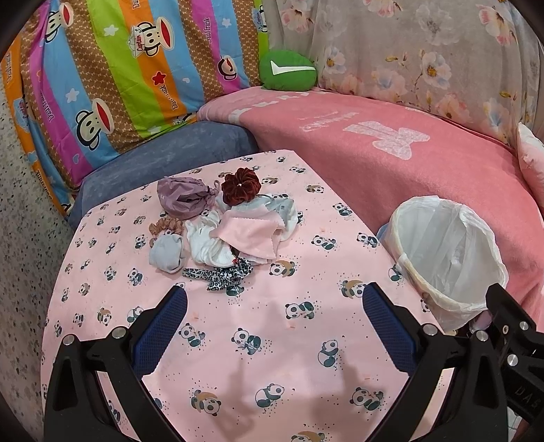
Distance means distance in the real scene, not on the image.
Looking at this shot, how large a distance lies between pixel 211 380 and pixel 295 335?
0.110 meters

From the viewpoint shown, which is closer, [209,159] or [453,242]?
[453,242]

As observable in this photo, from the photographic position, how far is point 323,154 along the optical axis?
542 millimetres

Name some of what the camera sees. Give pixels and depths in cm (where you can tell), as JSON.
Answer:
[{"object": "dark red scrunchie", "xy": [241, 187], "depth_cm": 32.9}, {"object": "pink cloth", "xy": [250, 233], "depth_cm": 27.6}, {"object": "leopard-print strip", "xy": [218, 275], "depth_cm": 26.1}, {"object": "green cushion", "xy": [288, 70], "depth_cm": 103.1}, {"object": "striped cartoon-monkey sheet", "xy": [113, 65]}, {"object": "pink tablecloth", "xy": [263, 344], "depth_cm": 21.3}]

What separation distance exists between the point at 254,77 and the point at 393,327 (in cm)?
136.9

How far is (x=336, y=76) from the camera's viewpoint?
977 millimetres

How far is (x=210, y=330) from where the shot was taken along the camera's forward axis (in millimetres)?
230

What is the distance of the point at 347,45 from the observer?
2.579ft

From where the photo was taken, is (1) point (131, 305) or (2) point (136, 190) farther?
(2) point (136, 190)

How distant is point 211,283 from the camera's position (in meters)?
0.267

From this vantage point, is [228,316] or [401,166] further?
[401,166]

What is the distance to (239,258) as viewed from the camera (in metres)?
0.265

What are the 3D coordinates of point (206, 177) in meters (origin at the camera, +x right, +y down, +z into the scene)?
(-0.161, -0.107, 0.500)

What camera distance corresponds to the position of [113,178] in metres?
0.592

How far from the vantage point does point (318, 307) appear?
0.243 m

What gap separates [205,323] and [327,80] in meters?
1.312

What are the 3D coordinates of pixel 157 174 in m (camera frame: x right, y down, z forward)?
(-0.374, -0.152, 0.619)

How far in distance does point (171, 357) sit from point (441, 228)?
1.728 ft
